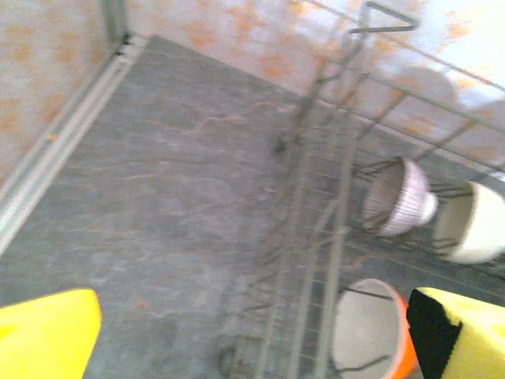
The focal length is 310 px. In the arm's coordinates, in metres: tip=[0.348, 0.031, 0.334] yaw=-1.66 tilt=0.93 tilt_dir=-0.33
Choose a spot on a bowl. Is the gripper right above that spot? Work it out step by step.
Bowl: at (360, 317)
Going straight down, the gripper lands at: (177, 329)
Gap right in the picture ~ 0.233 m
Gap up in the picture ~ 0.013 m
Picture right, in the arm's axes = (cos(yaw), sin(yaw)) = (cos(-1.66), sin(-1.66)) = (-0.089, -0.996)
Picture up, in the arm's axes = (-sin(yaw), cos(yaw)) = (0.996, -0.089)
Move = gap right * picture right + gap up * picture up = 0.233 * (-0.089, -0.996) + 0.013 * (0.996, -0.089) = (-0.008, -0.233) m
Target = tip + move = (0.348, 0.031) + (-0.008, -0.233) = (0.340, -0.202) m
Length of the move = sqrt((-0.008)**2 + (-0.233)**2) = 0.233 m
Lined up (within 0.02 m)? 0.233 >= 0.02, so no
